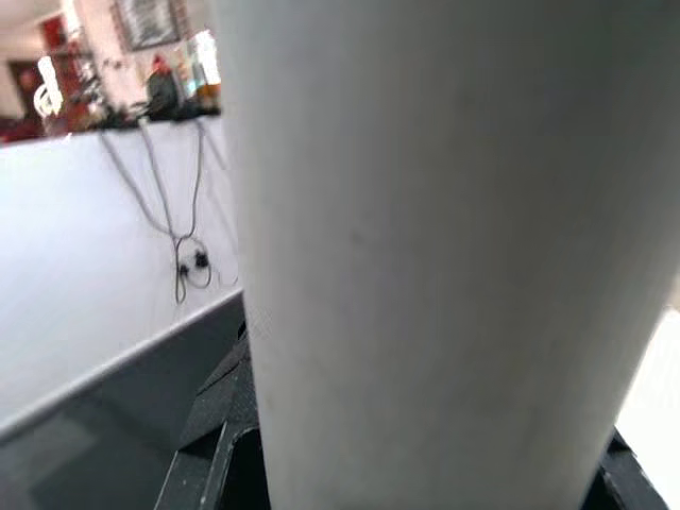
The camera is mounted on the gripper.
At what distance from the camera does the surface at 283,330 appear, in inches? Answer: ~2.2 in
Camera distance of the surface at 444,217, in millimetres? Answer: ~44 mm
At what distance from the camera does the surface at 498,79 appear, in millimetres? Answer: ~40 mm
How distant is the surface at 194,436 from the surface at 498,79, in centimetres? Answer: ~6.4 cm
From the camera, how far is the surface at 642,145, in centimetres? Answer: ~4.3 cm
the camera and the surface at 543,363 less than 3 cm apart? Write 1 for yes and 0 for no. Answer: 0
